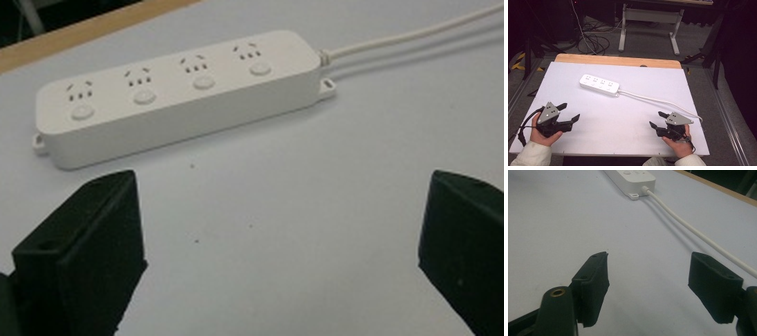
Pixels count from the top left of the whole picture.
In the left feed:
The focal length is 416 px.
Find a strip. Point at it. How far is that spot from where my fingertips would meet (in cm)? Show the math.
Where the fingertips would meet: at (272, 197), depth ≈ 10.8 cm
Strip: at (178, 92), depth ≈ 28.6 cm
Ahead = object depth - fingertip depth = 28.6 - 10.8 = 17.8 cm
Right of the fingertips ≈ -5.7 cm
Down from the fingertips ≈ -8.1 cm
Distance = sqrt(ahead^2 + right^2 + down^2) = sqrt(17.8^2 + (-5.7)^2 + (-8.1)^2) = 20.4 cm
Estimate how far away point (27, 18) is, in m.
1.50
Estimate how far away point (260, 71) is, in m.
0.29
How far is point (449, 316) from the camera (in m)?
0.20
